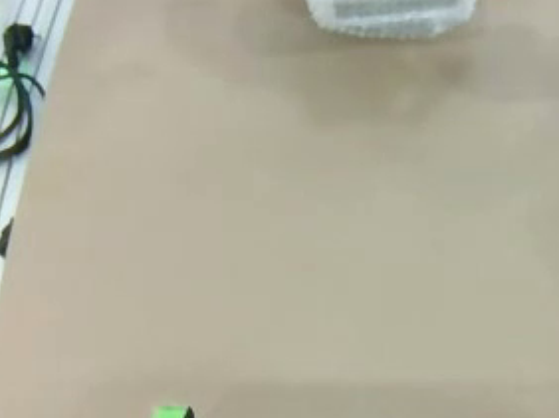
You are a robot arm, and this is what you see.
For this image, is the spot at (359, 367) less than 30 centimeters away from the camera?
No
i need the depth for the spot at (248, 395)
~51.0 centimeters
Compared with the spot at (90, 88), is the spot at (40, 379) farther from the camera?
No
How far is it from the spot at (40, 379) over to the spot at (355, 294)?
~25.6 centimeters
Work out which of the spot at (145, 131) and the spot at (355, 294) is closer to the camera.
The spot at (355, 294)
